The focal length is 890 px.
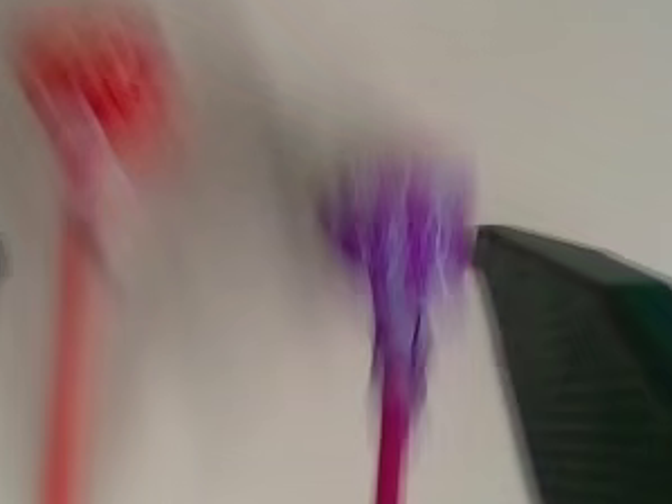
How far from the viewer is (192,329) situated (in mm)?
139

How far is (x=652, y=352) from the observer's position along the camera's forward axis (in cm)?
7.5

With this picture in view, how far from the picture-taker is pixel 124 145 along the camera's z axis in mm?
136

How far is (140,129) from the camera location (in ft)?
0.448

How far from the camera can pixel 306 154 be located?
0.149 meters

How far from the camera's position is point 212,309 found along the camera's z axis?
14.1 cm

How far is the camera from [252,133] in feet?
0.486

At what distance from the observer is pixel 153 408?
0.441ft

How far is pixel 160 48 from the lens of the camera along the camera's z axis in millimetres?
147
